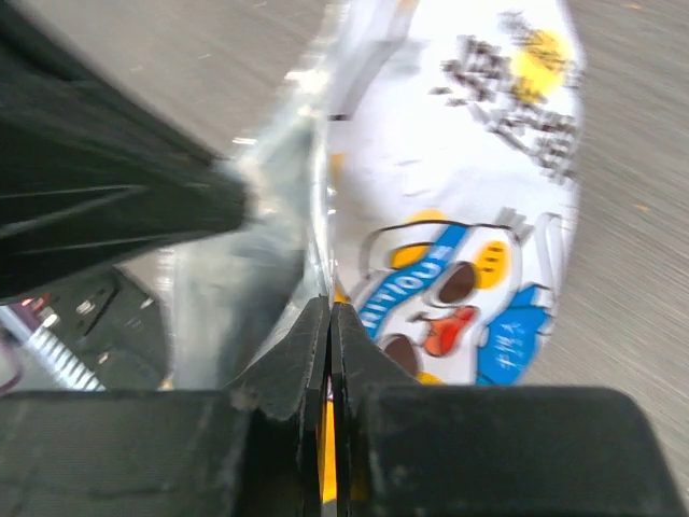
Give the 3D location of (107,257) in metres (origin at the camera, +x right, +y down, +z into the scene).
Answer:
(-0.070, 0.000, 0.135)

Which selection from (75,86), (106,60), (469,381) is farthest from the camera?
(106,60)

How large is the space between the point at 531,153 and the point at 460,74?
5.5 centimetres

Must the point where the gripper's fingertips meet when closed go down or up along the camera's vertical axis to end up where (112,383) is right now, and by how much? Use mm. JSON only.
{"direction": "down", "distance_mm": 105}

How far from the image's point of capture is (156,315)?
0.444m

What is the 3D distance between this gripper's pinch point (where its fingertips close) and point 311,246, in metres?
0.023

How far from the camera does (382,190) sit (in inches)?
6.56

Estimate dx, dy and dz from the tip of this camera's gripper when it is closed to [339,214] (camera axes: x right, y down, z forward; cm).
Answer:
(0.3, -3.2, 1.3)

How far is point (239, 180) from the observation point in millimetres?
142

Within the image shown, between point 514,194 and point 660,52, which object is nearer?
point 514,194

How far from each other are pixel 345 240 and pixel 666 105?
0.318 m

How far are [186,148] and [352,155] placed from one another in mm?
53

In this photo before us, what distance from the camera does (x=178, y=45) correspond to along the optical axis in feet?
1.516

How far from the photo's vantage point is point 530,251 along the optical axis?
0.222 metres

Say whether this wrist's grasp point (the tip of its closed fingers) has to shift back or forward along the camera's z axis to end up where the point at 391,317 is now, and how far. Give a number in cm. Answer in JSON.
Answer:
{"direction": "forward", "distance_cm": 4.7}

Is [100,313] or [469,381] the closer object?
[469,381]

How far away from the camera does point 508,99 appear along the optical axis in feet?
0.558

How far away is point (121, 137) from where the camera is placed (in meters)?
0.114

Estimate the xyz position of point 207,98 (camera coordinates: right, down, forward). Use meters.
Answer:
(-0.133, -0.155, 0.449)

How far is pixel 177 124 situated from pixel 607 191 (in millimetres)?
386

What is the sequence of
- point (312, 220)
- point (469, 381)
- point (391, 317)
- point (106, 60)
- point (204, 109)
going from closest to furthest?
point (312, 220), point (391, 317), point (469, 381), point (204, 109), point (106, 60)

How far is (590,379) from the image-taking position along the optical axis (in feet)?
1.133

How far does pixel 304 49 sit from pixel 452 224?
1.009 ft

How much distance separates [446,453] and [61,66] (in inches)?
4.63

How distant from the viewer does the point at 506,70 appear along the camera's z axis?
163 mm

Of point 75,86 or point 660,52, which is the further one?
point 660,52

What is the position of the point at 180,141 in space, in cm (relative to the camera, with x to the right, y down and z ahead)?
(-4.6, -3.3, 13.0)
